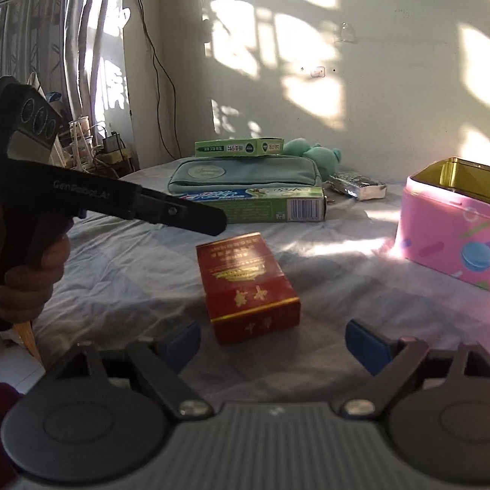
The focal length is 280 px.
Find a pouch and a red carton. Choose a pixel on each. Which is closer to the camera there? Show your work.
Pouch: at (197, 174), depth ≈ 40.5 cm
Red carton: at (251, 300), depth ≈ 17.3 cm
Compare the depths: 17.3 < 40.5
Answer: red carton
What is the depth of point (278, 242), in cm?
29.2
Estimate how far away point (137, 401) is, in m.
0.05
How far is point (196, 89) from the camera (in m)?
0.73
